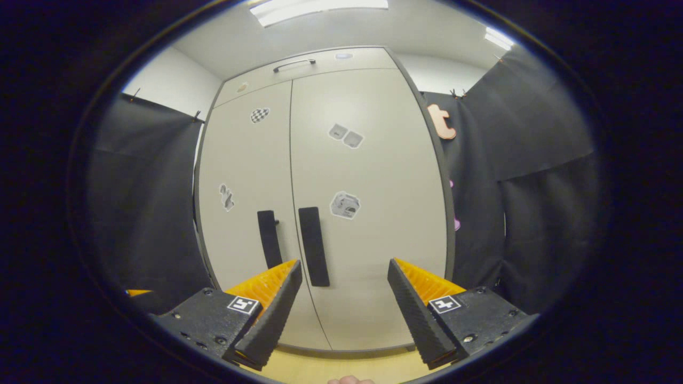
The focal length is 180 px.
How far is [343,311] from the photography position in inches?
9.73

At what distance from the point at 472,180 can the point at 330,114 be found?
79.4cm

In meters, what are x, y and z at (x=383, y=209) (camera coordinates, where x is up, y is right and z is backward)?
(-0.023, 0.060, -0.247)

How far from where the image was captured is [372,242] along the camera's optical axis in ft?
0.809

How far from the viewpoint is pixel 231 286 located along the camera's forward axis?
275mm

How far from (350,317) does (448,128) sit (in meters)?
0.967

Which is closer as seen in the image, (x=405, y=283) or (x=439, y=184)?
(x=405, y=283)

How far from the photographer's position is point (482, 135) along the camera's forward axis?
0.660 meters

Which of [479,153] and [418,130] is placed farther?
[479,153]

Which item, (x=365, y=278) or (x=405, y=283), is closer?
(x=405, y=283)

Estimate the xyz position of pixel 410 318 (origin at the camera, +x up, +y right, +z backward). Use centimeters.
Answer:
(-8.8, 4.3, -7.5)

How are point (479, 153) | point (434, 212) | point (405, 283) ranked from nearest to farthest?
point (405, 283) → point (434, 212) → point (479, 153)

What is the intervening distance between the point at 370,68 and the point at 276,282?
43.0cm

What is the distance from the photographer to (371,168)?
252 millimetres

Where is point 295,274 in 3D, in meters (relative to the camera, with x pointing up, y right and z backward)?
(-0.076, -0.040, -0.128)

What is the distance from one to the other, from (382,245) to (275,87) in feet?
1.366

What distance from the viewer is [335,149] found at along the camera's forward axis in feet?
0.853

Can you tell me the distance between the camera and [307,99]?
0.896ft

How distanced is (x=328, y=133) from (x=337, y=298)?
321 millimetres

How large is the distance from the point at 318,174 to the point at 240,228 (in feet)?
0.611

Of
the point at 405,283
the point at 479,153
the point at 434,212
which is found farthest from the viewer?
the point at 479,153

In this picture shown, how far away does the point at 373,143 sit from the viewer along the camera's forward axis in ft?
0.833

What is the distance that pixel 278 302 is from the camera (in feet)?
0.261
